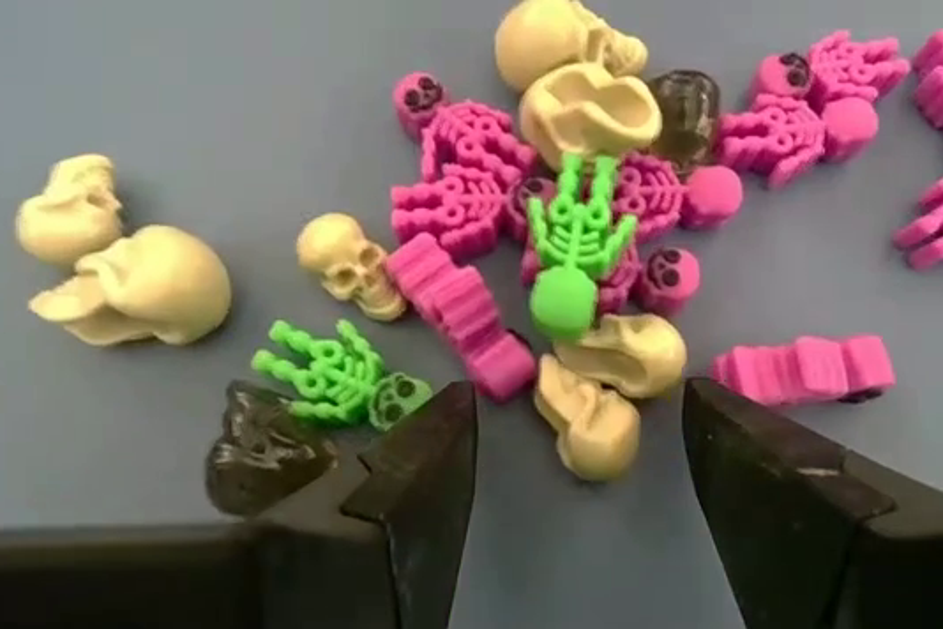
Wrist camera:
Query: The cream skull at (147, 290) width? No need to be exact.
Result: about 2 centimetres
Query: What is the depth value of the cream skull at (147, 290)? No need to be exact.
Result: about 10 centimetres
